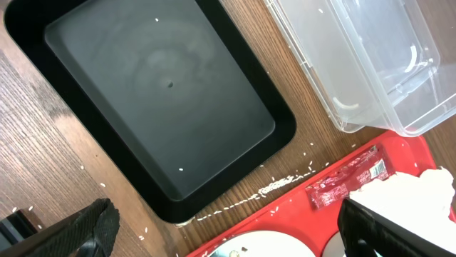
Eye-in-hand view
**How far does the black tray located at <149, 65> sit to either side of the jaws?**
0.094 meters to the left

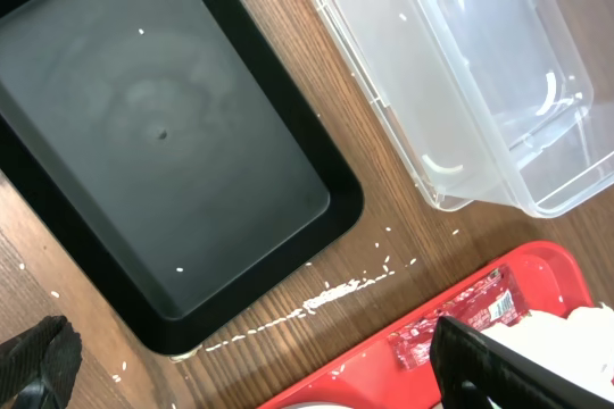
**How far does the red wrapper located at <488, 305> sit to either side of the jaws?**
0.209 meters to the right

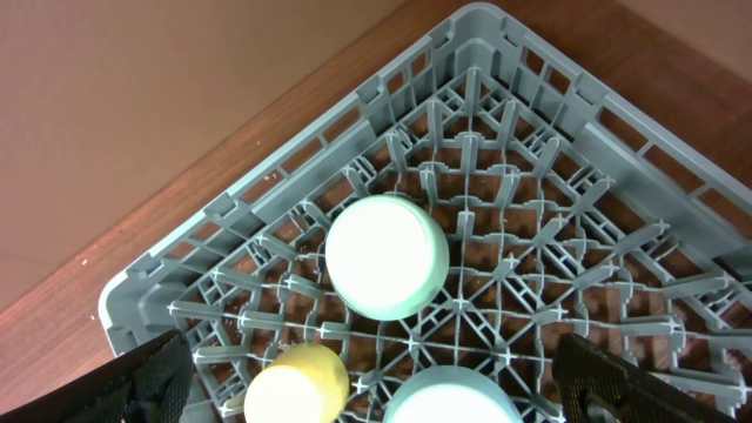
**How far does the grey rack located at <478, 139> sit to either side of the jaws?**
0.113 meters to the right

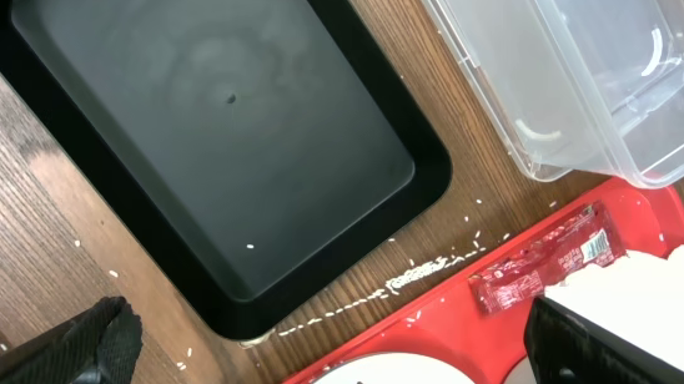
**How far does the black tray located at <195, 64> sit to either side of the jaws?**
0.094 meters to the left

